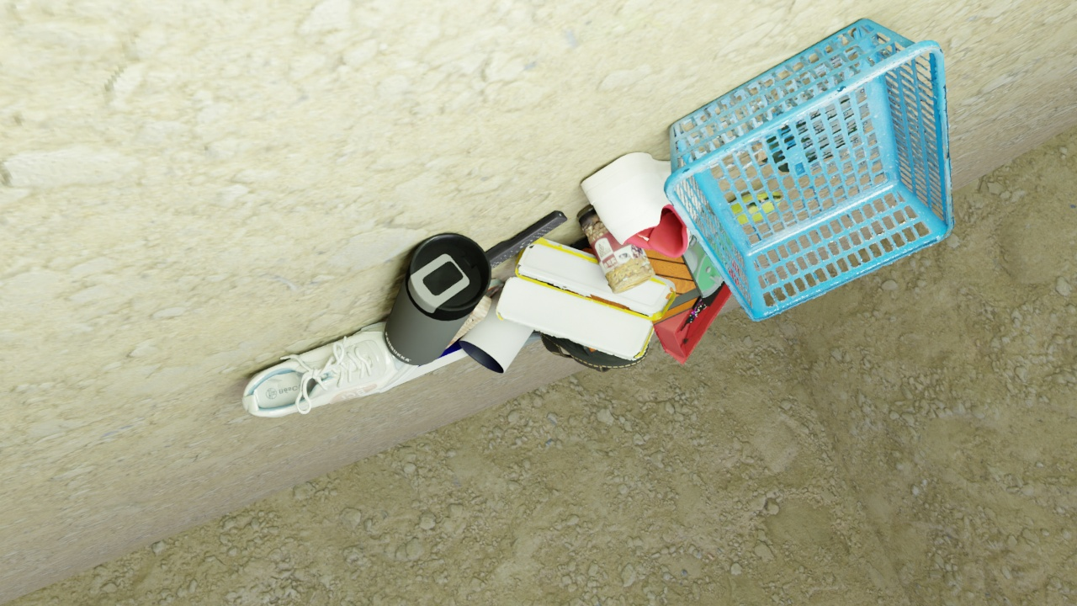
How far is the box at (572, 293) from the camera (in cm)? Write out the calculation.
Opposite edges: (506, 280), (652, 331)
Real span across the view ≈ 19.7 cm
Span in the image = √((652 - 506)² + (331 - 280)²) = 155 px
Focal length ≈ 770 px
Depth = focal length · real span / span in the image = 770 · 19.7 / 155 = 97.9 cm
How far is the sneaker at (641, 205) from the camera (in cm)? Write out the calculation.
Opposite edges: (641, 152), (669, 257)
Real span across the view ≈ 12.3 cm
Span in the image = √((669 - 641)² + (257 - 152)²) = 109 px
Depth = focal length · real span / span in the image = 770 · 12.3 / 109 = 86.9 cm
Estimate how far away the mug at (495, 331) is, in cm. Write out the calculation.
Opposite edges: (502, 286), (459, 342)
Real span across the view ≈ 10.3 cm
Span in the image = √((502 - 459)² + (342 - 286)²) = 71 px
Depth = focal length · real span / span in the image = 770 · 10.3 / 71 = 111.7 cm
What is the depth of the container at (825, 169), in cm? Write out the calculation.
Opposite edges: (672, 203), (943, 55)
Real span across the view ≈ 33.2 cm
Span in the image = √((943 - 672)² + (203 - 55)²) = 309 px
Depth = focal length · real span / span in the image = 770 · 33.2 / 309 = 82.7 cm
